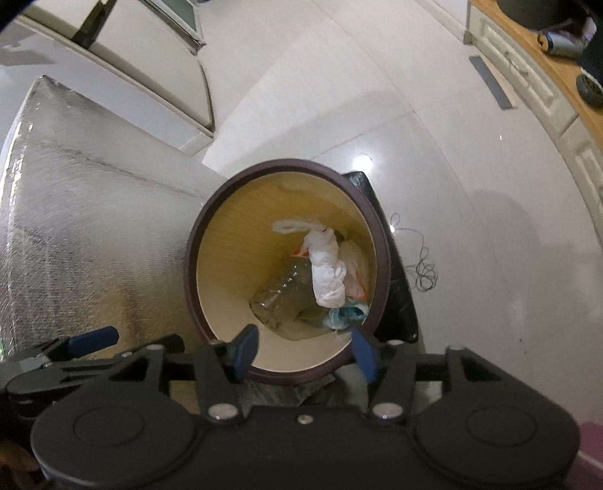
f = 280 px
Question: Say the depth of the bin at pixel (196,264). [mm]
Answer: 336 mm or so.

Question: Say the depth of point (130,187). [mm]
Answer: 358 mm or so.

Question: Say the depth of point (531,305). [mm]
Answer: 589 mm or so.

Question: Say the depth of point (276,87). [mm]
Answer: 907 mm or so.

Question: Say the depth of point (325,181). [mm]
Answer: 290 mm or so.

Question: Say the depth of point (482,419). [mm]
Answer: 46 mm or so.

